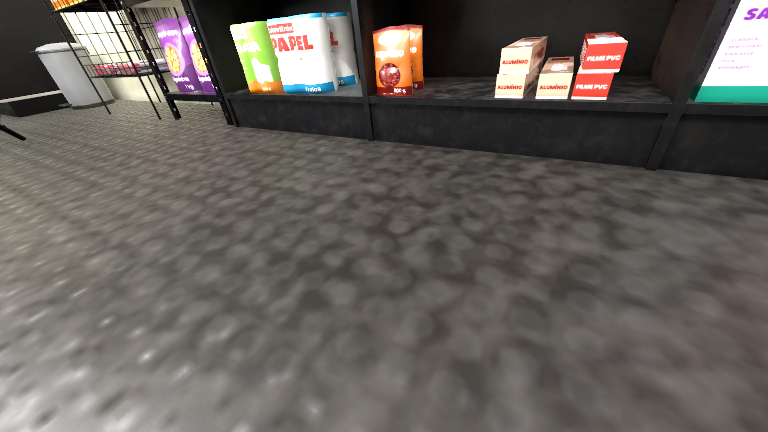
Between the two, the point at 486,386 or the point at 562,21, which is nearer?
the point at 486,386

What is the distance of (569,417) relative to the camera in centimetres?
25.1

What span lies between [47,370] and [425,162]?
699 millimetres

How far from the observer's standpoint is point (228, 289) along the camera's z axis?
1.371 feet

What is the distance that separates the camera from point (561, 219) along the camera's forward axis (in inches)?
19.03

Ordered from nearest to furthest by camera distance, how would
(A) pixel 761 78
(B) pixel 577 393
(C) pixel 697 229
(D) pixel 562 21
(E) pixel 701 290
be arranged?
(B) pixel 577 393 < (E) pixel 701 290 < (C) pixel 697 229 < (A) pixel 761 78 < (D) pixel 562 21

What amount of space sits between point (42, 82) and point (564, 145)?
3.141 meters

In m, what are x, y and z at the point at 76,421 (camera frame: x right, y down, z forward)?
(-0.299, 0.200, 0.285)

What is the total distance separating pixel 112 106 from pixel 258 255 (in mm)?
2379

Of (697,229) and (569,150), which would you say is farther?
(569,150)

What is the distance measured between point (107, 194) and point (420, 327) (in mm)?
865

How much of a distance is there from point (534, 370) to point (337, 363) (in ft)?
0.648

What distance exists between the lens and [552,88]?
613mm

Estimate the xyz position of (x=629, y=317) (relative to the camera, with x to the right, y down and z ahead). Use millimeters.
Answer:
(271, 112, 324)

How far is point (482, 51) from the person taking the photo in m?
0.887

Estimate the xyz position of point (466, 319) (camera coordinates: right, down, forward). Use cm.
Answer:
(9.6, 12.0, 34.1)

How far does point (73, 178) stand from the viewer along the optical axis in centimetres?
86.5

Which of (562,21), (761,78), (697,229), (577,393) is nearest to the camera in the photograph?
(577,393)

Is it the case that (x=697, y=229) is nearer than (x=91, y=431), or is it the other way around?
(x=91, y=431)

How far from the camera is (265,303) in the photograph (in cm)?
38.9

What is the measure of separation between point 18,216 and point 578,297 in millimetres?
1138

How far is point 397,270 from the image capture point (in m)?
0.419

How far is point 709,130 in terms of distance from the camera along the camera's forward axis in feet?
1.733
